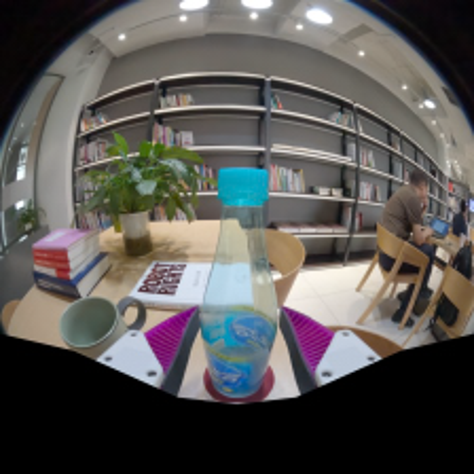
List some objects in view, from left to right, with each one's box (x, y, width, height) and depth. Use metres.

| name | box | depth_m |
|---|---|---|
| green potted plant | [76, 133, 140, 123] | 0.369 |
| white book | [129, 260, 83, 49] | 0.348 |
| stacked book | [152, 123, 43, 25] | 1.448 |
| stacked book | [161, 93, 34, 15] | 1.377 |
| white book | [180, 131, 15, 17] | 1.575 |
| wooden chair | [265, 229, 40, 78] | 0.745 |
| stacked book | [269, 165, 36, 28] | 1.734 |

